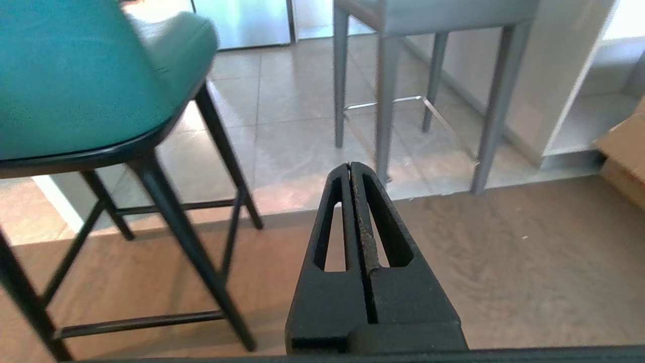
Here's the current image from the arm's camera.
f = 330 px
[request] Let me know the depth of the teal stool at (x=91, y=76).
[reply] 31.3 cm
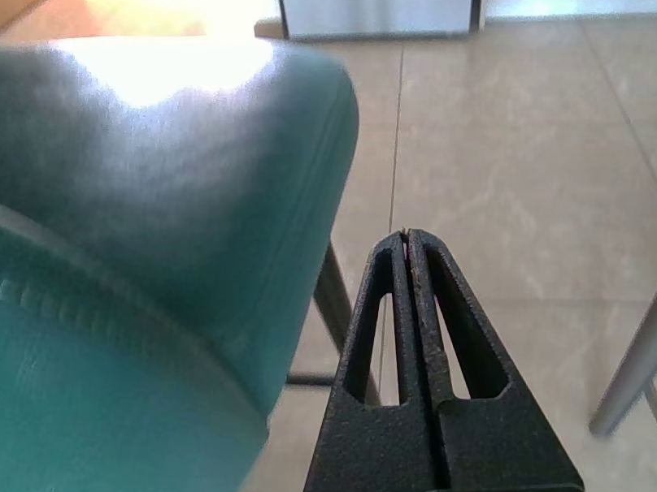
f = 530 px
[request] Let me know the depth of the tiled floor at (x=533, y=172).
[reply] 122.0 cm
